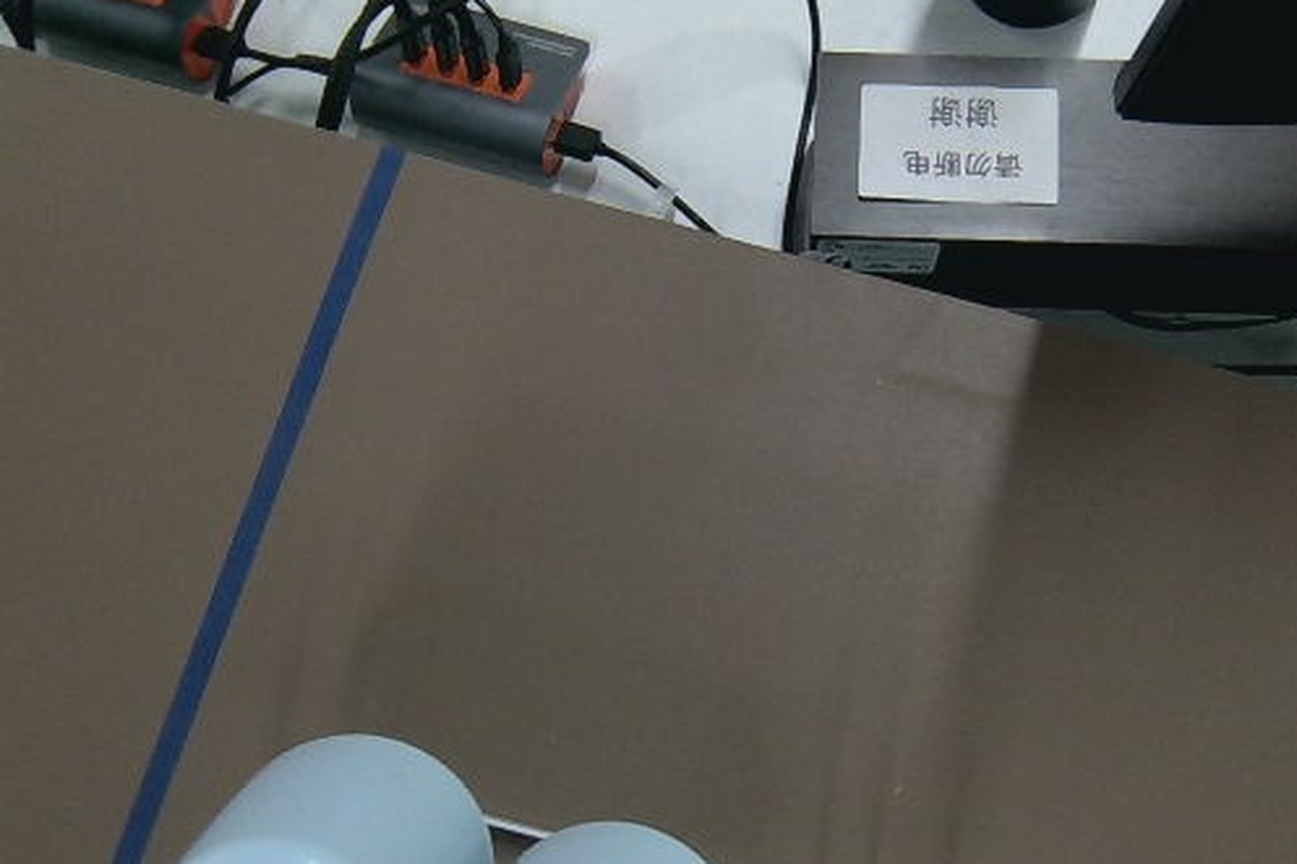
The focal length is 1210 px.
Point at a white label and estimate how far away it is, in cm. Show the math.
Location: (964, 144)
Opposite edges: (862, 142), (1058, 147)
Apparent span = sqrt((1058 - 862)^2 + (147 - 142)^2) = 196 px
Real span ≈ 7.9 cm
Distance from the camera = focal length * real span / apparent span = 1210 * 7.9 / 196 = 48.8 cm
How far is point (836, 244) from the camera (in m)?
0.490
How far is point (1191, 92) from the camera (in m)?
0.397
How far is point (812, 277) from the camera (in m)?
0.443
